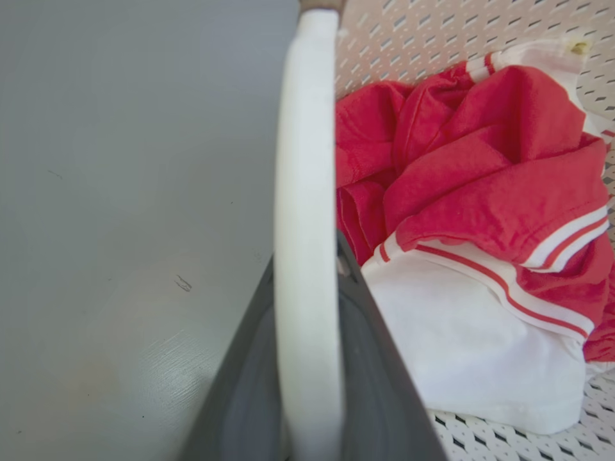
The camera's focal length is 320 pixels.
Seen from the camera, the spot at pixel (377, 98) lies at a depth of 16.5 cm.
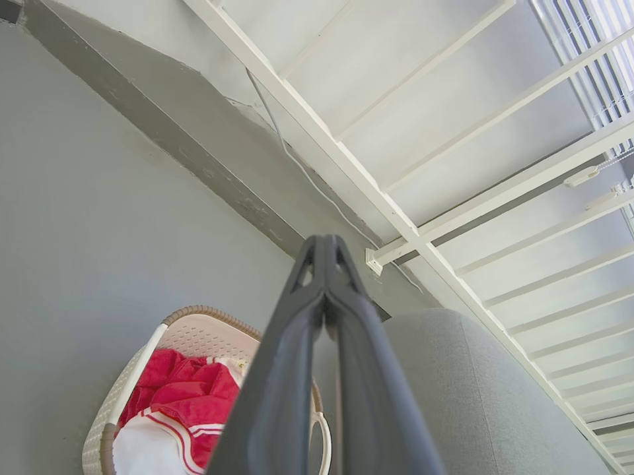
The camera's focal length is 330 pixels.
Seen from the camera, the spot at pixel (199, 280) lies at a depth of 61.3 cm.
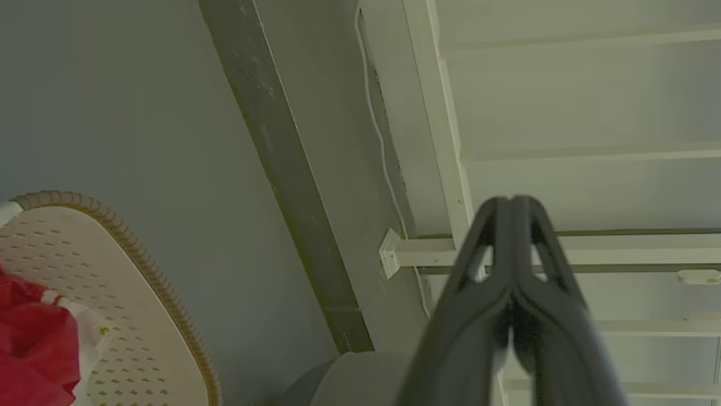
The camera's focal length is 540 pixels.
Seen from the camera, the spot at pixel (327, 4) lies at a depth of 88.1 cm.
